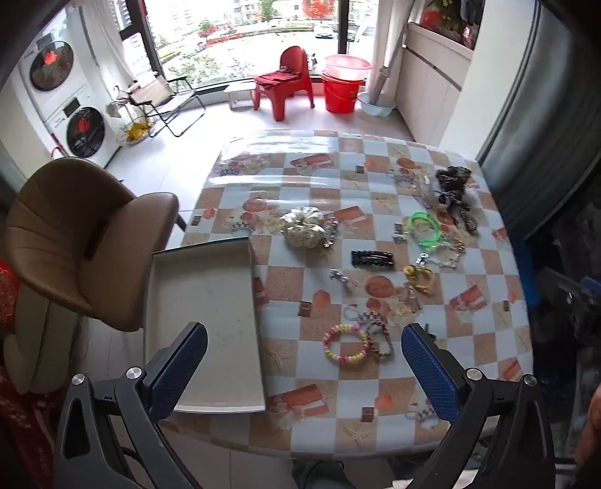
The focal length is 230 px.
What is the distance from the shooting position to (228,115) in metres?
1.678

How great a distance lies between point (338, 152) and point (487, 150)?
508 mm

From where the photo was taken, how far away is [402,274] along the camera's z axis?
40.2cm

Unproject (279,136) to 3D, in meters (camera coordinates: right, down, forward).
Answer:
(-0.066, -0.333, 0.579)

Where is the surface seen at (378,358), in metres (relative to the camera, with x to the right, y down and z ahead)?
(0.122, 0.164, 0.336)

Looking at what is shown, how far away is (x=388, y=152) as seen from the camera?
54.1 centimetres

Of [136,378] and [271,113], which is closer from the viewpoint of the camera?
[136,378]

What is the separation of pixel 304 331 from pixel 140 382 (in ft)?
1.039

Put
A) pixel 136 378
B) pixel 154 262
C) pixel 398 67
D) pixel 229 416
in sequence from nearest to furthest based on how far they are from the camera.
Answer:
pixel 136 378, pixel 229 416, pixel 154 262, pixel 398 67

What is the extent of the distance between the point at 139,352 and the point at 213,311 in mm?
885

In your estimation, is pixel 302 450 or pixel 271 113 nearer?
pixel 302 450

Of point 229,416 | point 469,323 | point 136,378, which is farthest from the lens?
point 469,323

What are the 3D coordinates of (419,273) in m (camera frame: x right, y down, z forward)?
(0.219, 0.030, 0.401)

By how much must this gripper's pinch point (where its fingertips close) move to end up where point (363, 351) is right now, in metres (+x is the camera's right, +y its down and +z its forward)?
(0.095, 0.114, 0.206)

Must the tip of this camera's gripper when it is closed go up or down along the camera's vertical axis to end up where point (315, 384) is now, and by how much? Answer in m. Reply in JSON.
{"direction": "down", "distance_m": 0.163}

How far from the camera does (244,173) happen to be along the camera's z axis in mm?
526

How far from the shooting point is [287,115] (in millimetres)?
1609

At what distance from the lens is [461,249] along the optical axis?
1.374 ft

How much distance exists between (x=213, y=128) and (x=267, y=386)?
1.907 metres

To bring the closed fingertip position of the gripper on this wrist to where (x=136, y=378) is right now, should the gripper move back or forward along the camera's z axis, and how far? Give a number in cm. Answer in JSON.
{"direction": "back", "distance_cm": 6.9}

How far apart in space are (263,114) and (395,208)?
1.679m

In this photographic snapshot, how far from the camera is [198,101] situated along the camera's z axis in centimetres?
175.3

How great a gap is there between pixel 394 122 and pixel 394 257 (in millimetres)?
1688

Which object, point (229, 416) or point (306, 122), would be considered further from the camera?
point (306, 122)

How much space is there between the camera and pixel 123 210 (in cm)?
66.0

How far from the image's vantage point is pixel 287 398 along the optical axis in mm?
312

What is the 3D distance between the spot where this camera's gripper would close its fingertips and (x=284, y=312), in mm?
256
